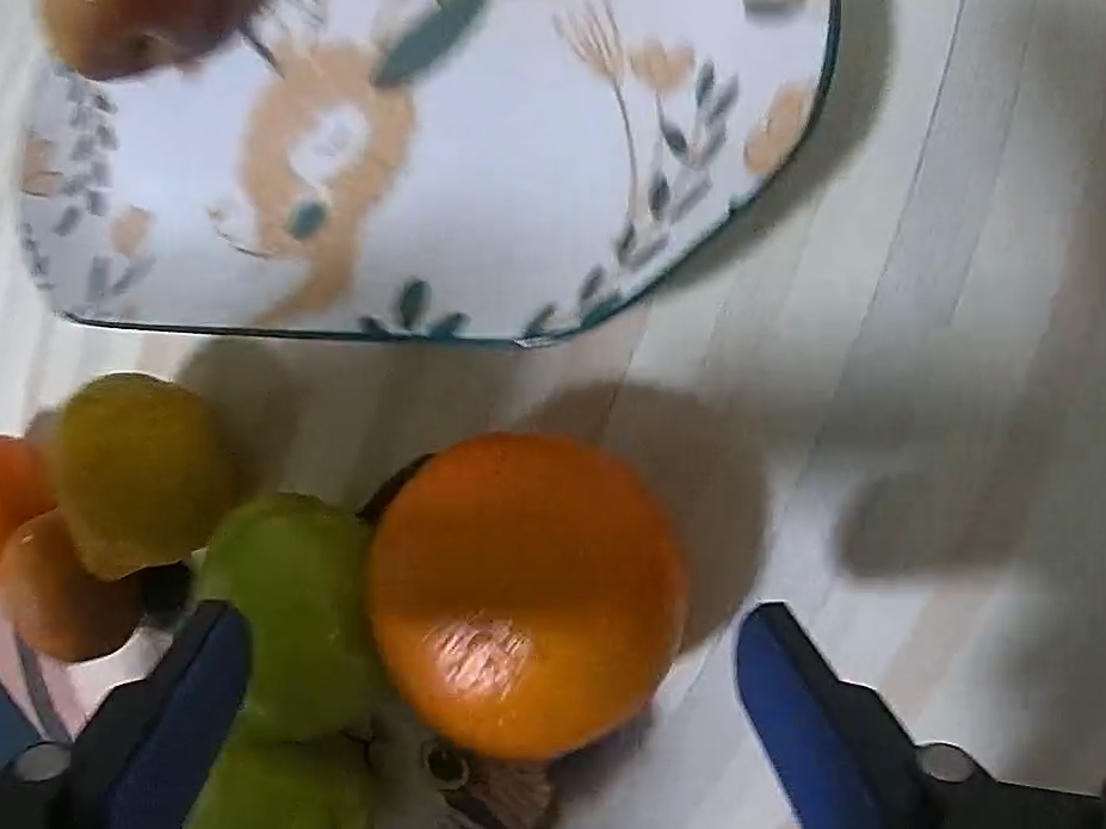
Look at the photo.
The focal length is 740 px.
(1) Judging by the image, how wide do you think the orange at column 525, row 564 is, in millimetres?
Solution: Something like 61 millimetres.
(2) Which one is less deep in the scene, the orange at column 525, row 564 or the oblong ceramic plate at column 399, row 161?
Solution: The orange is the nearer one.
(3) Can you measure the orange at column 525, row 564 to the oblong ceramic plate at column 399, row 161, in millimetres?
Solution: ~108 millimetres
